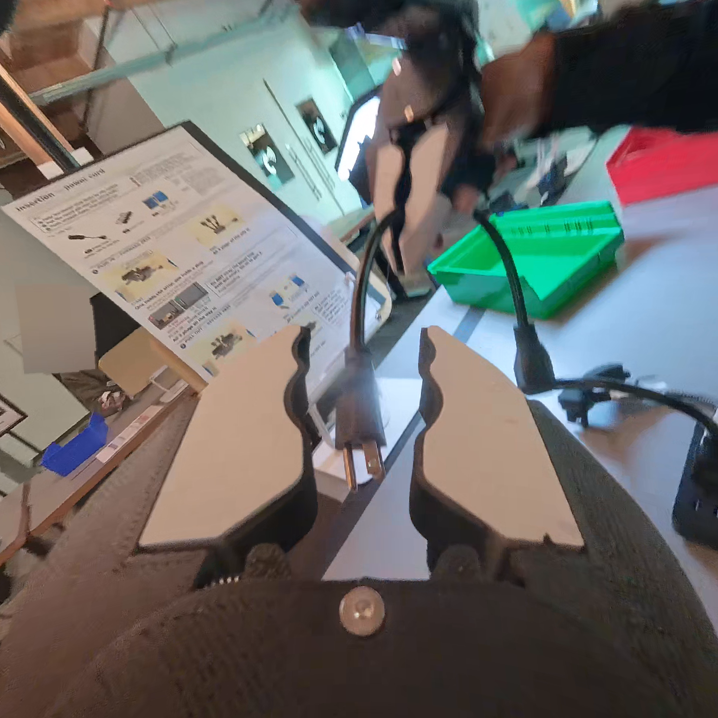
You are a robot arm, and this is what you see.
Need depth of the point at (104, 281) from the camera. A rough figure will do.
Roughly 48 centimeters
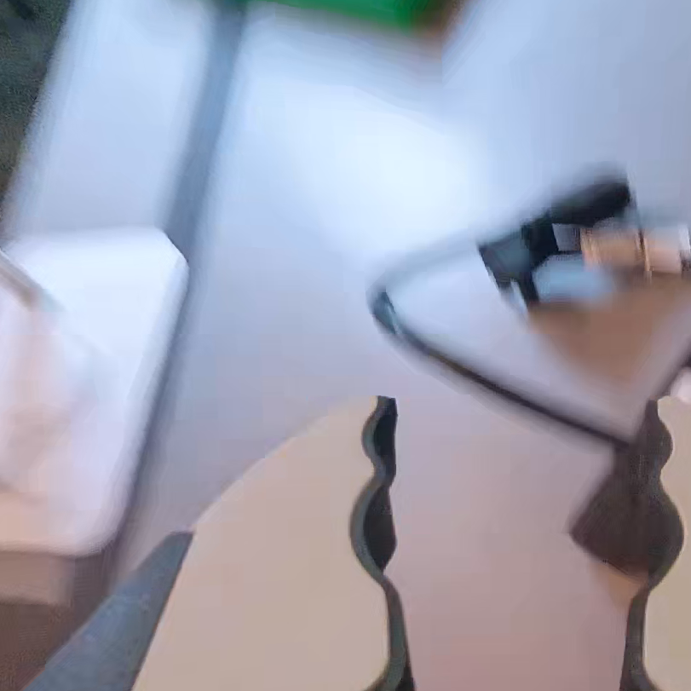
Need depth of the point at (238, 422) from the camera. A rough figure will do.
Roughly 46 centimeters
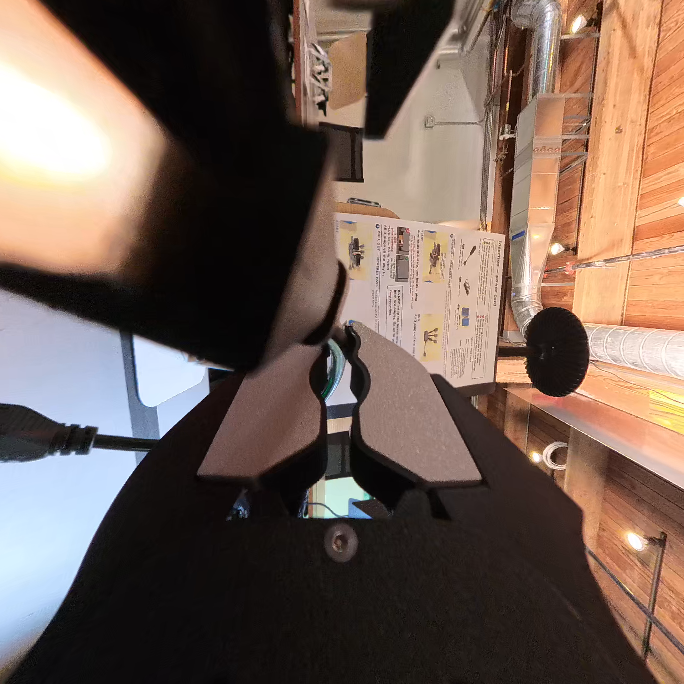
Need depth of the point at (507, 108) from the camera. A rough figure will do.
Roughly 330 centimeters
